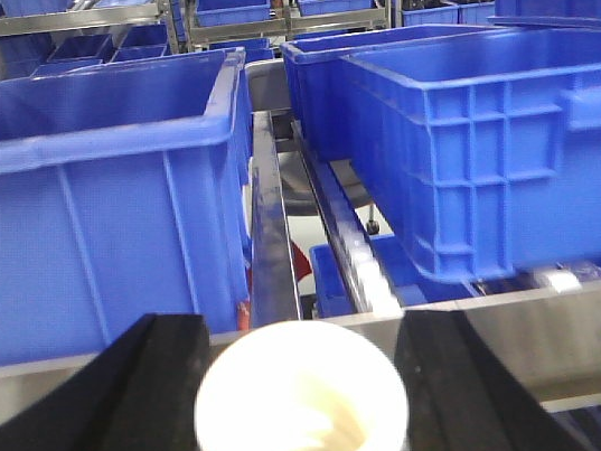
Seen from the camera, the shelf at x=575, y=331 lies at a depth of 40 cm.
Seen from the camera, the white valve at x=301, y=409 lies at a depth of 11 cm.
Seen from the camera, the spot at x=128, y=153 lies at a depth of 34 cm.
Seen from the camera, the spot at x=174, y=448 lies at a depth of 9 cm.
